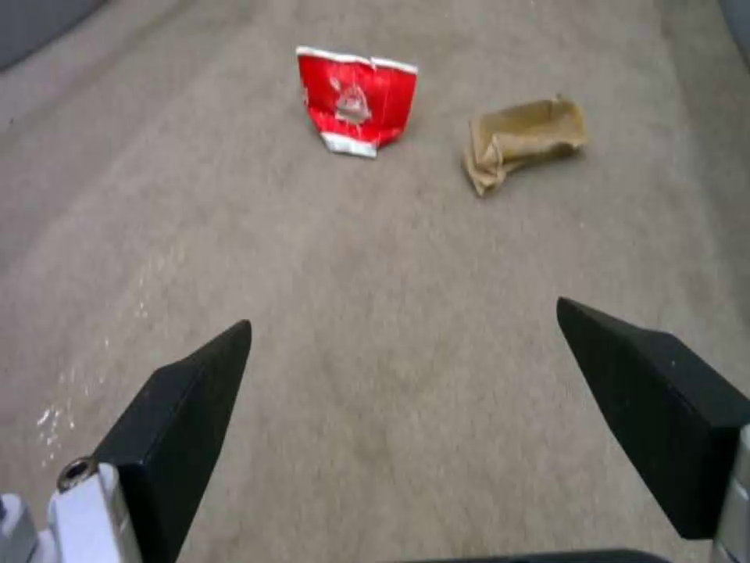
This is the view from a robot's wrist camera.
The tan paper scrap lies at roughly nineteen inches from the camera.
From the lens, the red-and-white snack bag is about twenty-one inches away.
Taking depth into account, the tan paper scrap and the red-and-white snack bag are nine inches apart.
